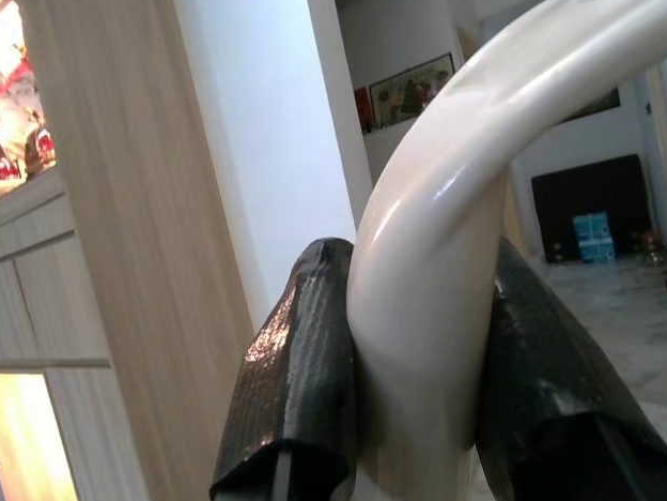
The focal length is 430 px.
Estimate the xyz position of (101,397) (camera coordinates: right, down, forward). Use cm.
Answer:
(-54.0, 34.1, 101.5)

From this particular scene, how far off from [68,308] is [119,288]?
132mm

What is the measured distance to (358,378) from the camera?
64 millimetres

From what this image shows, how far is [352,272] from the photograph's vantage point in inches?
2.46

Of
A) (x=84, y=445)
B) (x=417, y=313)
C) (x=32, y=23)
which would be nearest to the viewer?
(x=417, y=313)

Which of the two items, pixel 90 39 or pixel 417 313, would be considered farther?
pixel 90 39

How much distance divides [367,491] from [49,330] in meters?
1.244

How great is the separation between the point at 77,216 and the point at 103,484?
2.267 ft

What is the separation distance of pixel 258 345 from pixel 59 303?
3.802 feet

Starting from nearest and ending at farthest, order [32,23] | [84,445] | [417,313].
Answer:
[417,313] → [32,23] → [84,445]

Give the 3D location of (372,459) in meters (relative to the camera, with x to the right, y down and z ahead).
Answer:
(0.006, 0.034, 0.070)

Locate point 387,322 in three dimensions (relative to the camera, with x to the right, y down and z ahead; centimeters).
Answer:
(0.7, 1.0, 5.9)

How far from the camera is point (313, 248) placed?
82 millimetres

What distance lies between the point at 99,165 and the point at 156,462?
69.9 cm

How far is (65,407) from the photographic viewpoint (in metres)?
1.132

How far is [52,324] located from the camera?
106.5 cm

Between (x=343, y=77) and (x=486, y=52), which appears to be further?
(x=343, y=77)

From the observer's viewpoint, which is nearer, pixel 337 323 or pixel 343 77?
pixel 337 323

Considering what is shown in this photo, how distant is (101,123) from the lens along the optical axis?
3.266 feet

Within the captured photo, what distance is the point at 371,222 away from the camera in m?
0.059

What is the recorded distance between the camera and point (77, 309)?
0.984m

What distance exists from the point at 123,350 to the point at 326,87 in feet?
2.510

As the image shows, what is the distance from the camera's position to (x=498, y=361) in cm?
6.0
